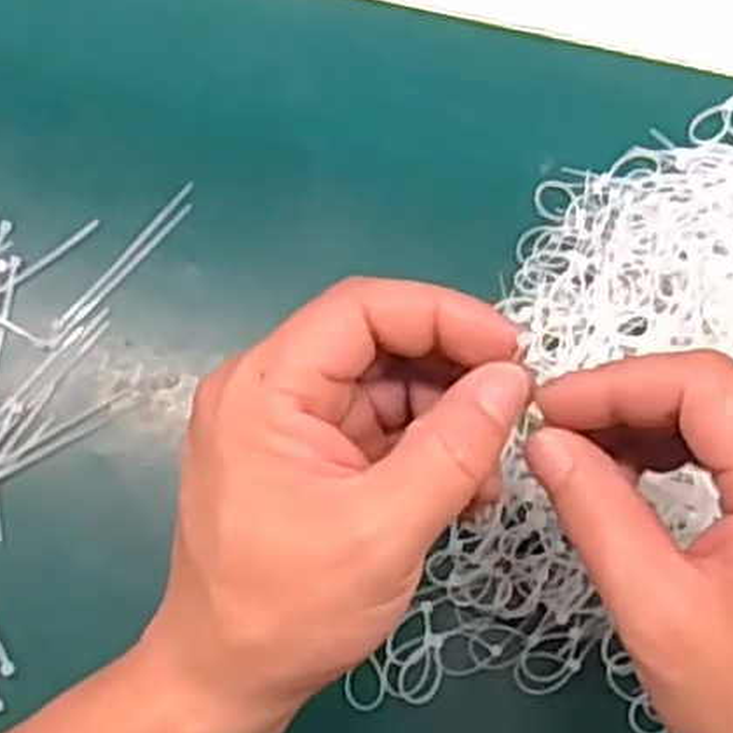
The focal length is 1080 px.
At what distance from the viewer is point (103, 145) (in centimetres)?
46.3

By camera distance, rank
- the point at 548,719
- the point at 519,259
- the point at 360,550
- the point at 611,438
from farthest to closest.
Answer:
the point at 519,259
the point at 548,719
the point at 611,438
the point at 360,550

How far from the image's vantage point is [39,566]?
0.414 meters

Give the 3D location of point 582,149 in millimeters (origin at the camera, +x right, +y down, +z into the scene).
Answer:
(88, -89, 437)

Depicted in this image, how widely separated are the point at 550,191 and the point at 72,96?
20.7 centimetres

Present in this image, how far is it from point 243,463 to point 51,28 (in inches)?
11.32

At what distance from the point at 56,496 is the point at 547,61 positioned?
10.58 inches

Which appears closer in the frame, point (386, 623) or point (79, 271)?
point (386, 623)

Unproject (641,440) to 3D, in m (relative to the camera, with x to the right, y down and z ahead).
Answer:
(0.077, 0.021, 0.296)

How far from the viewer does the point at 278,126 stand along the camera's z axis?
46.2 cm

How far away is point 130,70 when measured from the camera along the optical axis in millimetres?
476

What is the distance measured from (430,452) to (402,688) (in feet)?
0.472

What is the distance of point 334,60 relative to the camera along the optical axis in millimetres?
473

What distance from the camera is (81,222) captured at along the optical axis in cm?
45.1

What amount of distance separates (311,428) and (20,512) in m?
0.186

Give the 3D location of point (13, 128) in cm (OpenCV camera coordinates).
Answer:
(-14.6, -9.9, 46.5)

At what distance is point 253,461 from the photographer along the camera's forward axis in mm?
275

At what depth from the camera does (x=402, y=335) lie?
0.942 ft

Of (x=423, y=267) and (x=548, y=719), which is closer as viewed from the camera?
(x=548, y=719)

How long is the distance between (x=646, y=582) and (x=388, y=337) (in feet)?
0.300

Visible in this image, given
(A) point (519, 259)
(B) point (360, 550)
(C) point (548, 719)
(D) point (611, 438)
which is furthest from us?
(A) point (519, 259)

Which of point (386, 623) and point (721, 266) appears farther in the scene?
point (721, 266)

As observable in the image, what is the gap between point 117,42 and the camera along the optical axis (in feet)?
1.577
